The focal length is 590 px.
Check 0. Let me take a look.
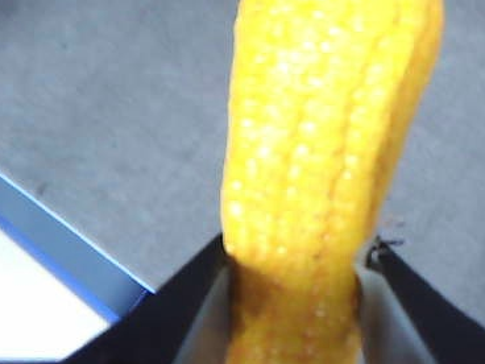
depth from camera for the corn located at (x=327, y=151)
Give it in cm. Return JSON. {"answer_cm": 10.3}
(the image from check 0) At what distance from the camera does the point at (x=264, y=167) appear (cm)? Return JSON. {"answer_cm": 10.7}
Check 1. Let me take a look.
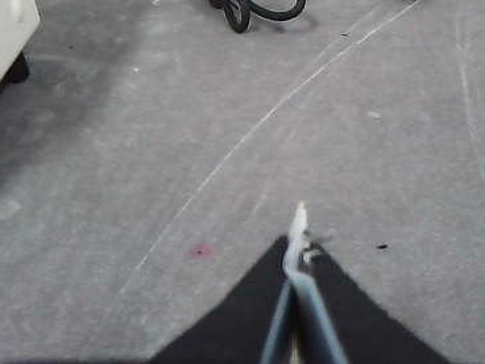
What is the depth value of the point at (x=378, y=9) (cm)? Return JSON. {"answer_cm": 50.3}
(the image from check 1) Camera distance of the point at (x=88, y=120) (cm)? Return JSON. {"answer_cm": 39.7}
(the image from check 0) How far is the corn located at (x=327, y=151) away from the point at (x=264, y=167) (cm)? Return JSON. {"answer_cm": 1.2}
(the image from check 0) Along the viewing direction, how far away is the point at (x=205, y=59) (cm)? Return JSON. {"answer_cm": 40.8}
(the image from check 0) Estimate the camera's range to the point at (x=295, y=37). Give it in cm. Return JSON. {"answer_cm": 9.9}
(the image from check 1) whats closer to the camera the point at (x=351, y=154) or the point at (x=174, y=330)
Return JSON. {"answer": "point at (x=174, y=330)"}
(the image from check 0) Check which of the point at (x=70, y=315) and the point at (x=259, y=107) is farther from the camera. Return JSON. {"answer": "point at (x=70, y=315)"}
